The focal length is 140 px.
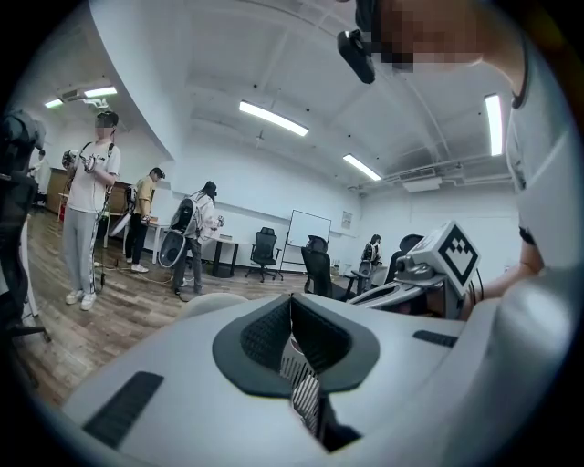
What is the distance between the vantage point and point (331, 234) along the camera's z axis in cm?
388.9

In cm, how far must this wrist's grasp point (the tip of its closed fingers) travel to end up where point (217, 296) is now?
36.9

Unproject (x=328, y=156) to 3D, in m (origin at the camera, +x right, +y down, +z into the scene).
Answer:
(0.912, -1.820, 3.090)

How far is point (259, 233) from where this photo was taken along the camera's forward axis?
2900 millimetres

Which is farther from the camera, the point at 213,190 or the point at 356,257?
the point at 356,257

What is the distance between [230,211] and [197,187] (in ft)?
2.90

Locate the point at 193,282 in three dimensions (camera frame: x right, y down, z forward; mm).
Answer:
(-1474, 794, 1773)

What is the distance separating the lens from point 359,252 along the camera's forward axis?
4017 millimetres

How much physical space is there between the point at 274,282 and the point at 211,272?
4.060ft

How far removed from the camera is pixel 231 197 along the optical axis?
9.298ft

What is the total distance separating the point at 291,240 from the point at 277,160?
1987 mm

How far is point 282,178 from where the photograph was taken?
3234mm

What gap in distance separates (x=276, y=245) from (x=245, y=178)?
172.1cm

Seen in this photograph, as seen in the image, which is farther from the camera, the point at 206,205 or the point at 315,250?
the point at 206,205

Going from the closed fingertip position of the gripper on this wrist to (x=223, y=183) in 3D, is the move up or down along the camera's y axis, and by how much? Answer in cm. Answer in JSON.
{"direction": "up", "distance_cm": 106.7}

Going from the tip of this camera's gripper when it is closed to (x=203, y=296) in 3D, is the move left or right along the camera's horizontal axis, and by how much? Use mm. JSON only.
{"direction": "left", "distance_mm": 267}

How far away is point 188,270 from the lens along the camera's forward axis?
207.5cm

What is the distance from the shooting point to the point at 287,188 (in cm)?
330.0

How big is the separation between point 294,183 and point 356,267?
311.1cm

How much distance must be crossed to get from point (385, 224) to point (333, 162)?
7.383ft

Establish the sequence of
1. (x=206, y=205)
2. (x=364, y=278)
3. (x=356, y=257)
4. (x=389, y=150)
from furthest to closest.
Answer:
(x=356, y=257) → (x=389, y=150) → (x=206, y=205) → (x=364, y=278)

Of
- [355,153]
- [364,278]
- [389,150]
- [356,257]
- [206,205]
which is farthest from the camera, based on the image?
[356,257]

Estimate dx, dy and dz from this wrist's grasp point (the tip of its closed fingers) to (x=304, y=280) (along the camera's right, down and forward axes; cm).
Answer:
(30.1, 110.6, 294.8)

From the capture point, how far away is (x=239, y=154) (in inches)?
110.58

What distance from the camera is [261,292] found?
2.11m

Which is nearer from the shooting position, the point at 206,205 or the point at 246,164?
the point at 206,205

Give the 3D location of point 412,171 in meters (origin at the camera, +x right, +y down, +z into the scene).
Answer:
(2.611, -1.253, 2.247)
